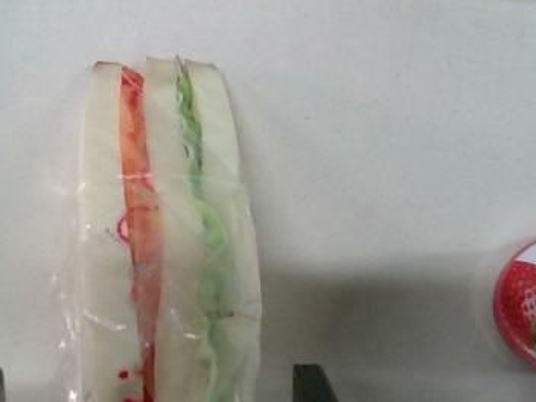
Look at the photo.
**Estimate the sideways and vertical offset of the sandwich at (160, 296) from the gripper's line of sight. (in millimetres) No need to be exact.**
right: 6 mm, up: 25 mm

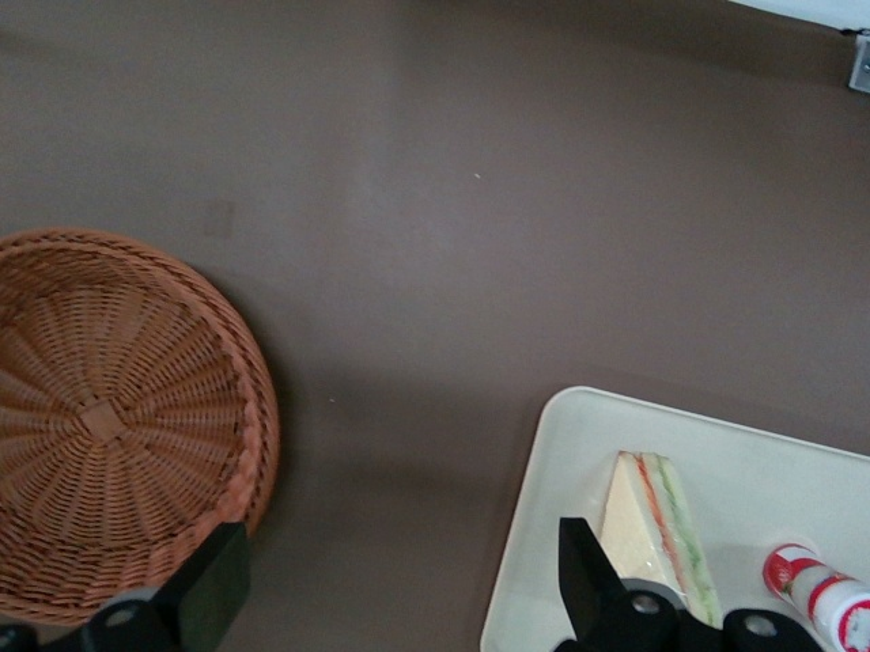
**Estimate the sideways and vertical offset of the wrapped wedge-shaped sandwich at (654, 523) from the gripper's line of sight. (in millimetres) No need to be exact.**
right: 180 mm, down: 133 mm

